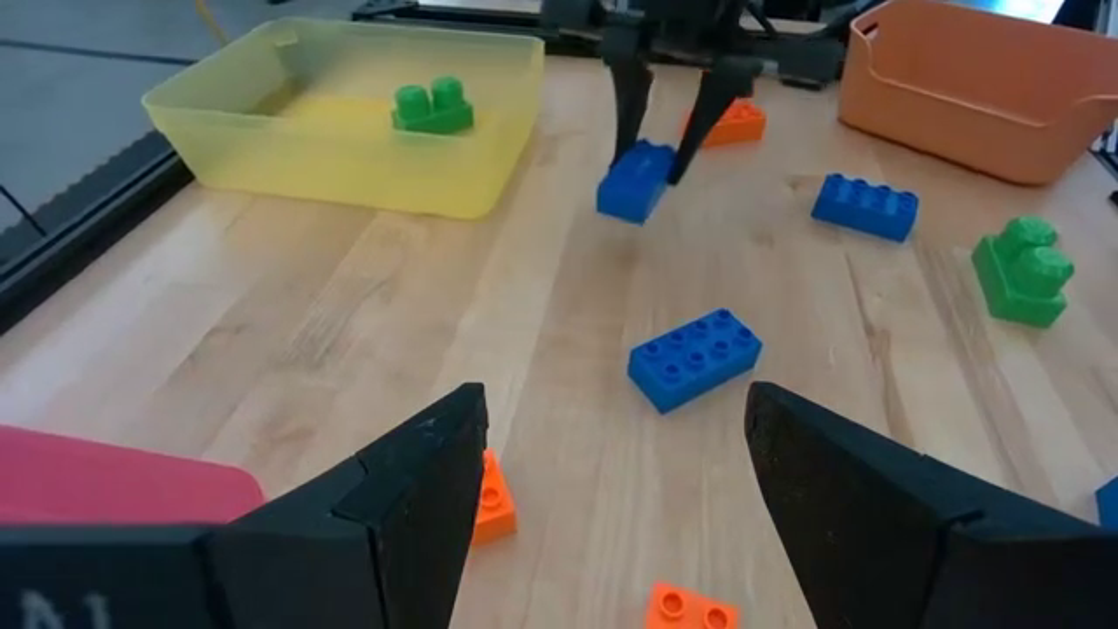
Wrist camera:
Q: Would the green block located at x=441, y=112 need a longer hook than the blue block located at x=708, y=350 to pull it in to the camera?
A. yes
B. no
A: A.
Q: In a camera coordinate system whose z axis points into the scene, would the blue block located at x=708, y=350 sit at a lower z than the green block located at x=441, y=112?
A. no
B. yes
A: B.
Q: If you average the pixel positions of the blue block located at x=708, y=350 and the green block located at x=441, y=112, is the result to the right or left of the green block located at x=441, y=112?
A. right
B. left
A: A.
